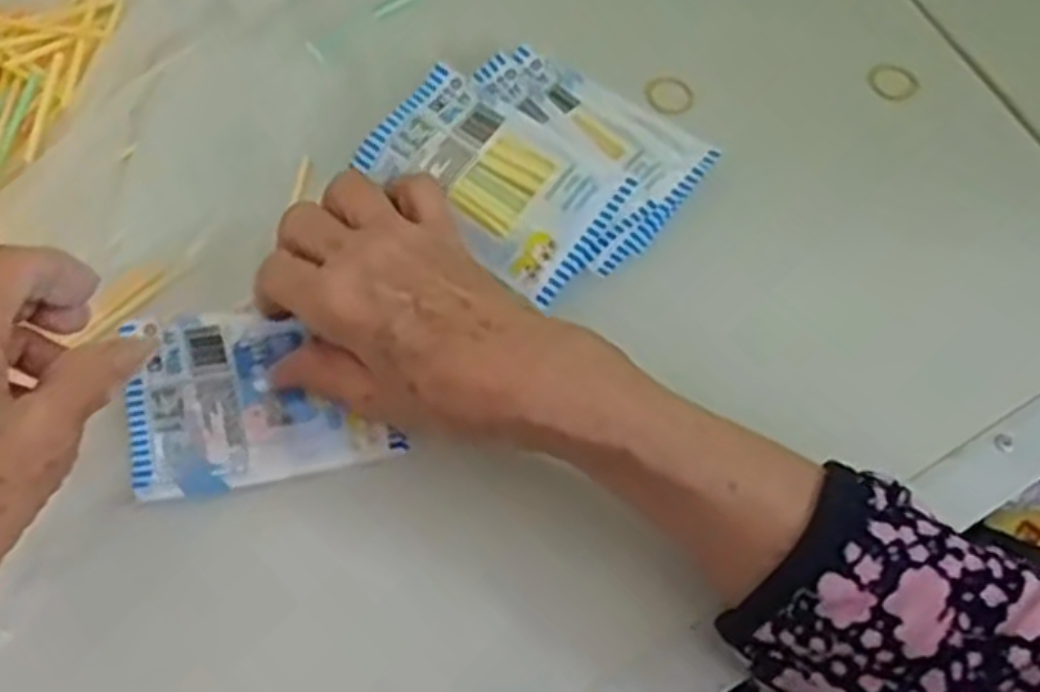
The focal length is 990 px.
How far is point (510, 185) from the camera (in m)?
0.409
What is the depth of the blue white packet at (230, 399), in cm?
39.5
